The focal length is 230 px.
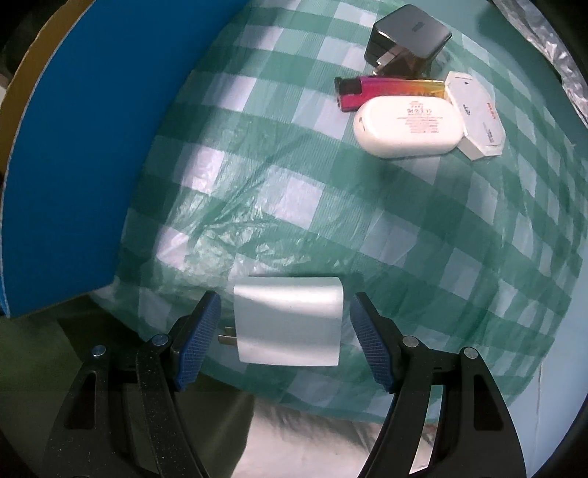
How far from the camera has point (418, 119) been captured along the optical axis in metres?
0.097

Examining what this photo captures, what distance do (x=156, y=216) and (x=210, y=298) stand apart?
0.079 meters

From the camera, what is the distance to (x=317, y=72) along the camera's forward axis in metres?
0.124

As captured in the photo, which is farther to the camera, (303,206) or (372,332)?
(303,206)

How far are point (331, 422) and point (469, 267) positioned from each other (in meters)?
0.656

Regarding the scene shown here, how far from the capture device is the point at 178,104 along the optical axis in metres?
0.135

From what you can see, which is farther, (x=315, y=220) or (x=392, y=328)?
(x=315, y=220)

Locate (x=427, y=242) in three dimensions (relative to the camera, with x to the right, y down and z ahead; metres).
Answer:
(0.092, 0.003, 0.126)

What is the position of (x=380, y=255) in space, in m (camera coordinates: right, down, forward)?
(0.058, 0.010, 0.130)

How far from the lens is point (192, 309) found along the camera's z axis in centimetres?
14.5

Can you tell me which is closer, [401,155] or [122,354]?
[122,354]

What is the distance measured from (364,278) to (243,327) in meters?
0.077

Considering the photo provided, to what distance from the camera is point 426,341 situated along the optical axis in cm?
13.0

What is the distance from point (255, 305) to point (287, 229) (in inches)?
1.89

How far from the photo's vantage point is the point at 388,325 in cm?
8.4

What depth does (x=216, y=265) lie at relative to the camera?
5.52 inches

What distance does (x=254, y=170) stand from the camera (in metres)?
0.133

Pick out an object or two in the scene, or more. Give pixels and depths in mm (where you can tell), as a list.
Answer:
- white oval case (408, 127): 98 mm
- black charger (408, 37)
- white packet (478, 118)
- pink lighter (386, 88): 104 mm
- white plug charger (289, 324): 110 mm
